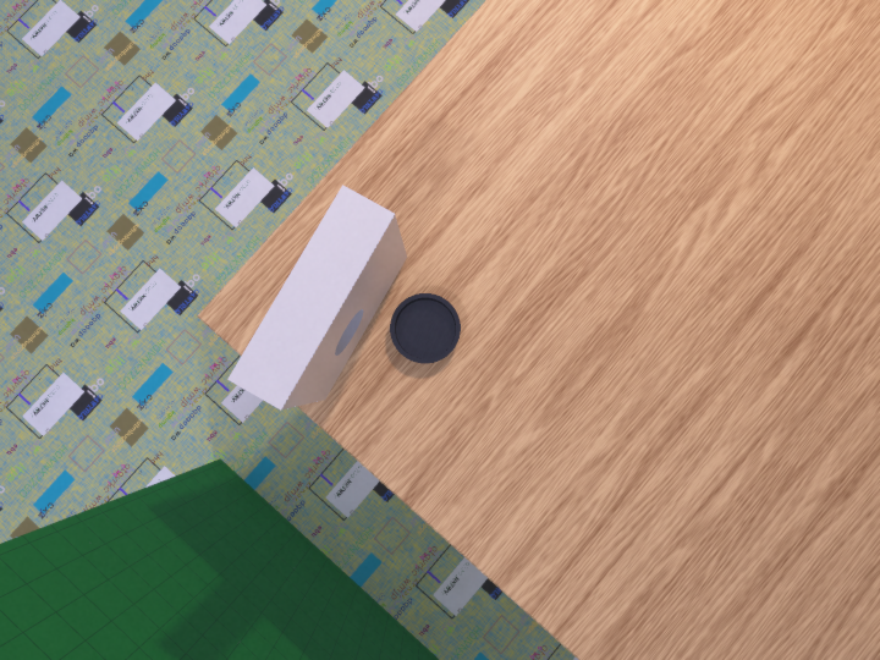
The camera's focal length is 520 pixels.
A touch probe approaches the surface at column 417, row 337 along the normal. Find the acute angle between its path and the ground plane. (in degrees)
90
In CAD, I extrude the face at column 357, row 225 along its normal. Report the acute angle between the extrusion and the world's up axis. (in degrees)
0
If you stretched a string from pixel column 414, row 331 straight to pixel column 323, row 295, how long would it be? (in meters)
0.17
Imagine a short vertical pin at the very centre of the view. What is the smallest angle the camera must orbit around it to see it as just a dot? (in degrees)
5
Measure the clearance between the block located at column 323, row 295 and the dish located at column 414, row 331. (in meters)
0.02
